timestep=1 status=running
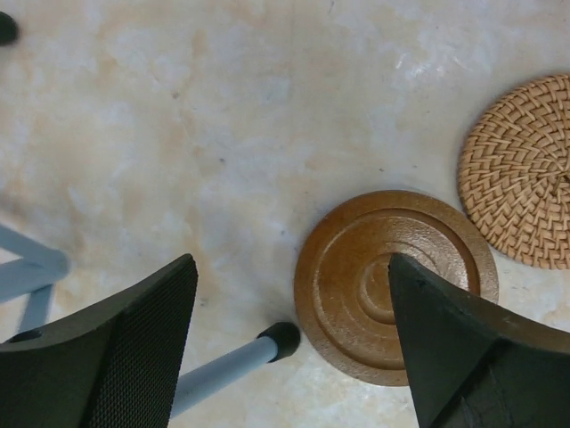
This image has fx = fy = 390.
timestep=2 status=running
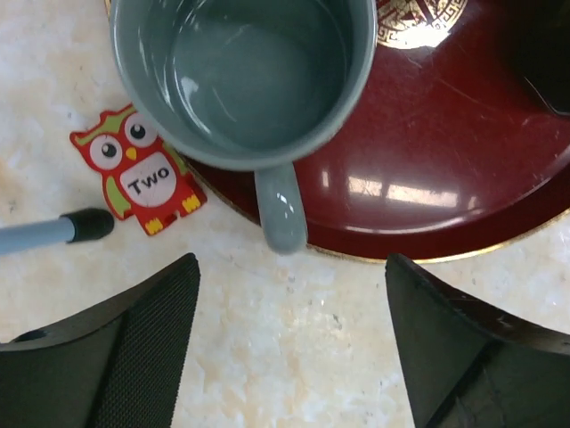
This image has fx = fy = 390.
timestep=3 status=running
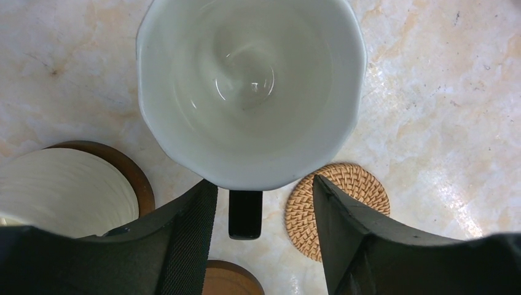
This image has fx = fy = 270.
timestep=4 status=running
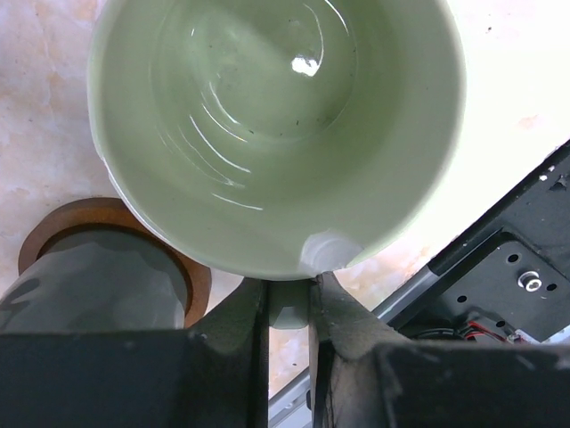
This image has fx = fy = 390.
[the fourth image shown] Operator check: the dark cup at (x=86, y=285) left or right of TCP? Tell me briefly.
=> Left, I think.
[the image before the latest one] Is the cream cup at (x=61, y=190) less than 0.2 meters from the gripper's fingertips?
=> Yes.
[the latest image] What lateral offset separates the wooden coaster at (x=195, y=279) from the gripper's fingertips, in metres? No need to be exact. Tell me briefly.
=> 0.06 meters left or so.
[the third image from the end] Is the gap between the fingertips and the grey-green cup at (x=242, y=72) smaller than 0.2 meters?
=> Yes.
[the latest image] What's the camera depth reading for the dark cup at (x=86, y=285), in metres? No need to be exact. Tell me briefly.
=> Close to 0.17 meters.
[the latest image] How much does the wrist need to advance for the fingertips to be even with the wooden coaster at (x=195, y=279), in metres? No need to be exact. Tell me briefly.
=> Approximately 0.04 meters.
